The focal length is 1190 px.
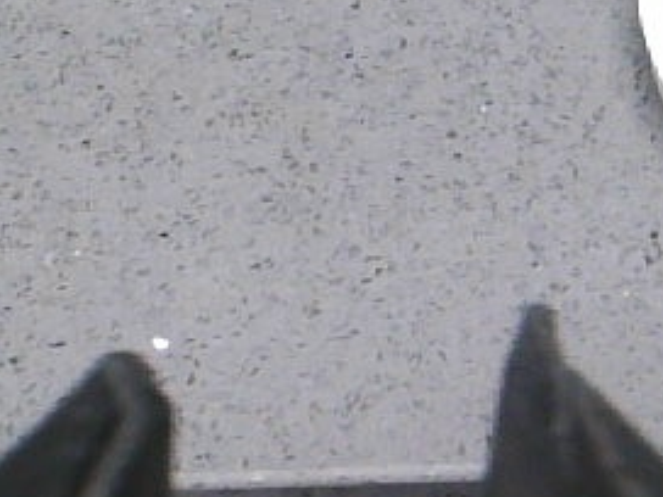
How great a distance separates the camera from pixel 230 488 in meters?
0.274

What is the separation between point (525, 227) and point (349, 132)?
55 millimetres

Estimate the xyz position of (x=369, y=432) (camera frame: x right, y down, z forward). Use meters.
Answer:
(0.009, 0.043, 0.282)

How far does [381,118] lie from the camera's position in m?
0.331

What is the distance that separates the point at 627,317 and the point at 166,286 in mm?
115

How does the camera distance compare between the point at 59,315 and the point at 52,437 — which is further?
the point at 59,315

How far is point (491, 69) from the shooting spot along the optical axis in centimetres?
34.2

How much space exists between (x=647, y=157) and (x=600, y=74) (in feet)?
0.102

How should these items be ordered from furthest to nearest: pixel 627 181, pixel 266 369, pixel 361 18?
pixel 361 18
pixel 627 181
pixel 266 369

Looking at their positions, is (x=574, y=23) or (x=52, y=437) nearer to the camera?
(x=52, y=437)

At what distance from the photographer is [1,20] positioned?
34.7cm

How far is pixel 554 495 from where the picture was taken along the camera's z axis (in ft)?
0.326

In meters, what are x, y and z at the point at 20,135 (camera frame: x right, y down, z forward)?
(-0.084, -0.031, 0.325)

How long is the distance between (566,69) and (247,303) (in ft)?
0.391

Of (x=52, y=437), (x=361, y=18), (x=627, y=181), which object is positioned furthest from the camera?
(x=361, y=18)

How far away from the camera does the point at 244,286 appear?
0.301 metres

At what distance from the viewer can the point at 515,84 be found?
340 mm

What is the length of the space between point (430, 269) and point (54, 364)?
0.312 feet

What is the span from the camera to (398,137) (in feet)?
1.075

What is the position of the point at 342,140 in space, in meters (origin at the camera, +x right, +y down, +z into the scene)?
(0.003, -0.030, 0.327)

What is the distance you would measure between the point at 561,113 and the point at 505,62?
2.4cm

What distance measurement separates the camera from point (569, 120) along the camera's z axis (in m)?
0.332
